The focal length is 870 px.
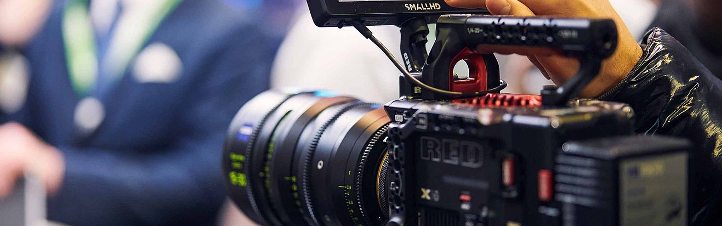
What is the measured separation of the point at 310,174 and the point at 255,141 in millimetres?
129

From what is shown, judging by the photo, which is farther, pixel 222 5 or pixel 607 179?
pixel 222 5

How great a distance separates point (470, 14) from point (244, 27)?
4.55 feet

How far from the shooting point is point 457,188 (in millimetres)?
808

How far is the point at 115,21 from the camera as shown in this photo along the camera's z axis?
2400 mm

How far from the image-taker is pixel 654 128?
101 centimetres

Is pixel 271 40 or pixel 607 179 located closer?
pixel 607 179

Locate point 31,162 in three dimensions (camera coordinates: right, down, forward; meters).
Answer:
(-0.91, 0.14, 2.41)

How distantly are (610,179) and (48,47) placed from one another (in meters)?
2.10

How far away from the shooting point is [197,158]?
2352 millimetres

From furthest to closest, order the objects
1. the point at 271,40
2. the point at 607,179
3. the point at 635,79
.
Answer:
the point at 271,40 > the point at 635,79 > the point at 607,179

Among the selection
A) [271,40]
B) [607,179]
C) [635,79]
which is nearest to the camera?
[607,179]

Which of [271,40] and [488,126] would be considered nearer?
[488,126]

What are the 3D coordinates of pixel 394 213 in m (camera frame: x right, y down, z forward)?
(0.03, 0.10, 0.90)

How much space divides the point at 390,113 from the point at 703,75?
1.25 feet

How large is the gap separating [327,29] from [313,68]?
105 mm

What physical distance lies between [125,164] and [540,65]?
157 cm

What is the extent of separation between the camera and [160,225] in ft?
7.82

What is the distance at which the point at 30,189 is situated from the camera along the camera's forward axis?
2.39m

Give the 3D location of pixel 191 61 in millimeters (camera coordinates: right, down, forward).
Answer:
(-460, -140, 2356)

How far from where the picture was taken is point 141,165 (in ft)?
7.77

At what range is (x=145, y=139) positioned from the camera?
237 cm

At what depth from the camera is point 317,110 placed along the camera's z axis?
1.17 metres
